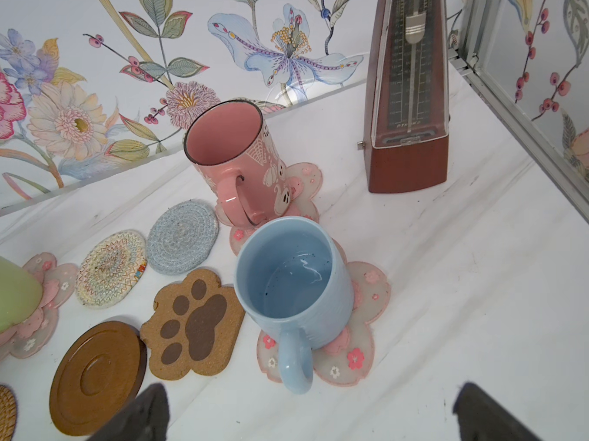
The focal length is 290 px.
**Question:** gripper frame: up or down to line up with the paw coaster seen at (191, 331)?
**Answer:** Go down.

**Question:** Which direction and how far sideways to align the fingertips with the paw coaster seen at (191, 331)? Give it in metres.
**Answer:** 0.128 m left or so.

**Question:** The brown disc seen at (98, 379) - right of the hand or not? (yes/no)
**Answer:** no

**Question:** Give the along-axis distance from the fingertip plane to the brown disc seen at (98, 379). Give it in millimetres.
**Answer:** Estimated 161 mm.

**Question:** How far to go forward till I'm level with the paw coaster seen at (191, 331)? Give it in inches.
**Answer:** 7.3 in ahead.

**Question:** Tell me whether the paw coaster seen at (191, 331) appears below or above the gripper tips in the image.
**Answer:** In the image, the paw coaster seen at (191, 331) is above the gripper tips.

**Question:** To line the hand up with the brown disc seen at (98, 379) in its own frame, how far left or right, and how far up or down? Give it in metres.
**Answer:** It's 0.230 m left and 0.192 m down.

